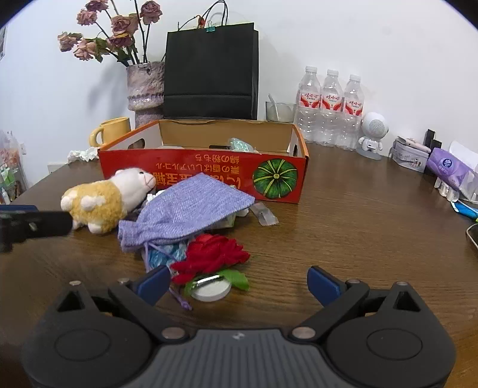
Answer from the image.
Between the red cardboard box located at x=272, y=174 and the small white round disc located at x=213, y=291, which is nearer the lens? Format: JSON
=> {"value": "small white round disc"}
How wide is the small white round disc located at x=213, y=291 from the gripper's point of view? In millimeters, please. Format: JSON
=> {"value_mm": 16}
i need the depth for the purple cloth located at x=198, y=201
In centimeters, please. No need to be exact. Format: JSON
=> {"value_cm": 23}
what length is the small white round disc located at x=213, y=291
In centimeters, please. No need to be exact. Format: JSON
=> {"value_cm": 3}
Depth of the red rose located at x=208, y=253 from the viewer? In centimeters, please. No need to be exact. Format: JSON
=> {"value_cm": 17}
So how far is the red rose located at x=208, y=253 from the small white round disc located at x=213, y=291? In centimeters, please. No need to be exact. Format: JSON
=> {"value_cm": 4}
